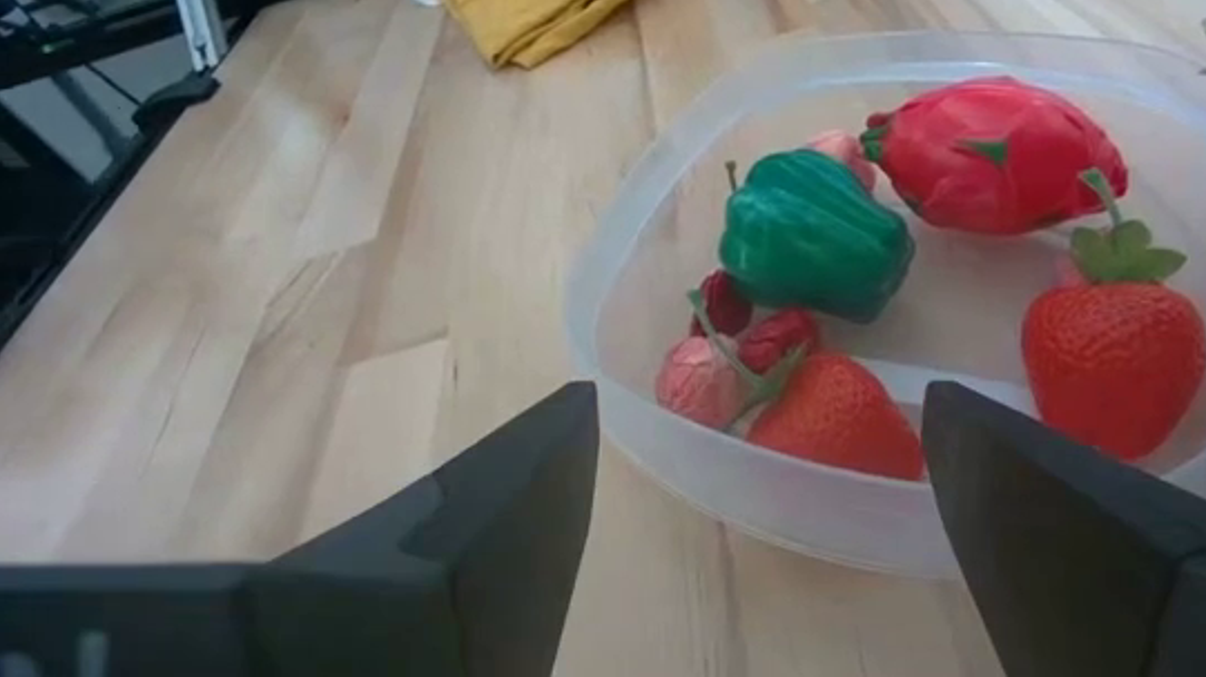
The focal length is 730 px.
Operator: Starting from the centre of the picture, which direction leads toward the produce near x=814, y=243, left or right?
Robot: Right
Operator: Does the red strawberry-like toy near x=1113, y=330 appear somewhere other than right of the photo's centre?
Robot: No
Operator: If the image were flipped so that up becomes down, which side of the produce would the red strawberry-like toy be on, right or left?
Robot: Right
